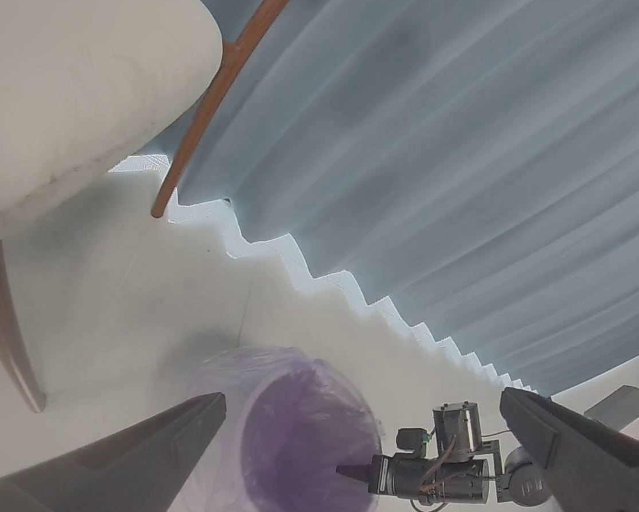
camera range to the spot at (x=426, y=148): 539 mm
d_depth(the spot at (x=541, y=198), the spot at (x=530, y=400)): 498 mm
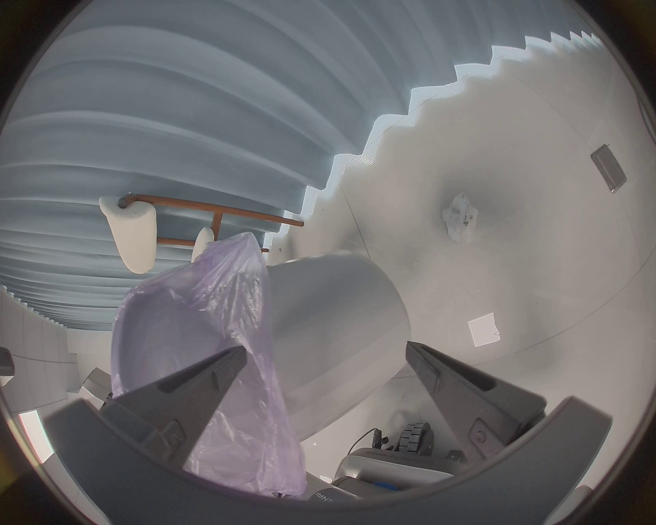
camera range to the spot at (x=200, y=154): 442 mm
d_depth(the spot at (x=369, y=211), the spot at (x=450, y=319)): 195 mm
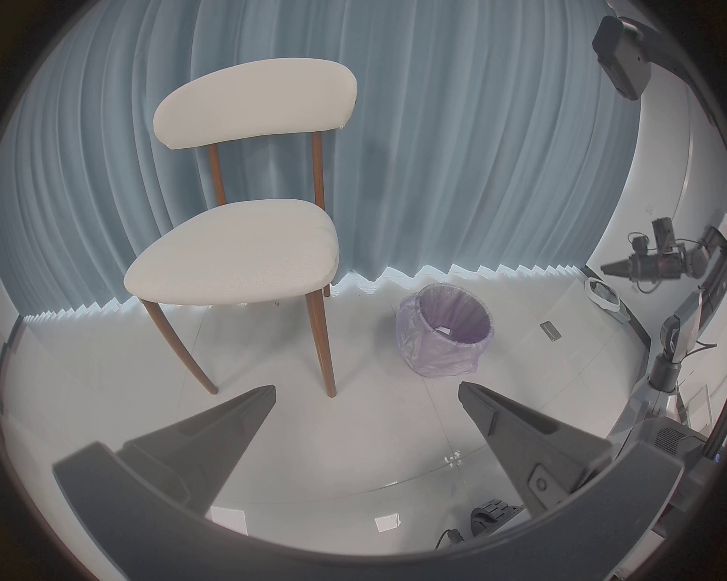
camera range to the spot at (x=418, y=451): 456 mm
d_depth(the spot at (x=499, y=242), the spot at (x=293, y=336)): 235 mm
